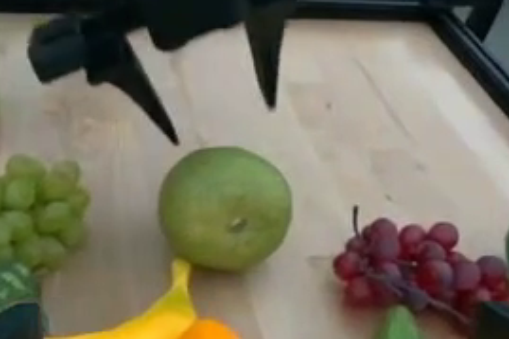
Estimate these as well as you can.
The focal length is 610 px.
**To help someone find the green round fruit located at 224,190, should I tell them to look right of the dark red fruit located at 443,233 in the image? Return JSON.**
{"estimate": "no"}

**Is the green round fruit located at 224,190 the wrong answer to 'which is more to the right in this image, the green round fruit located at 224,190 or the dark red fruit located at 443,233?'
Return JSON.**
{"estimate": "yes"}

